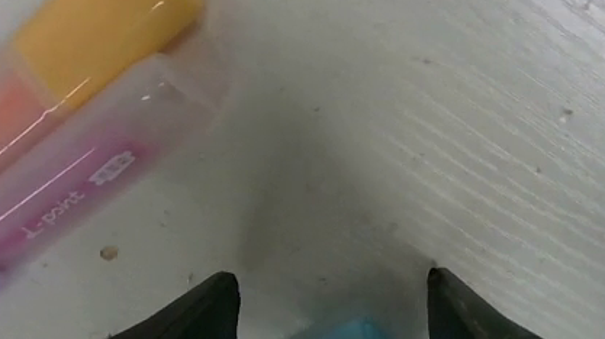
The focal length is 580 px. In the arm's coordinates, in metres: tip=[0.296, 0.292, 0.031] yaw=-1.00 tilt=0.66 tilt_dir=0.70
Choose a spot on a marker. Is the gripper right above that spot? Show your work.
Marker: at (106, 147)
Going straight down, the gripper lands at: (333, 279)
Error right in the image ≈ -0.050 m
Error up in the image ≈ 0.037 m
Image right, in the arm's axes = (cos(yaw), sin(yaw)) = (cos(-1.00), sin(-1.00)) = (0.540, -0.841)
Image up, in the arm's axes = (-sin(yaw), cos(yaw)) = (0.841, 0.540)
Move = error right × image right + error up × image up = -0.050 × (0.540, -0.841) + 0.037 × (0.841, 0.540) = (0.004, 0.062) m
New position = tip + move = (0.296, 0.292) + (0.004, 0.062) = (0.300, 0.354) m
Length of the move = √(0.004² + 0.062²) = 0.062 m
Lined up (within 0.02 m)? 0.062 ≥ 0.02, so no
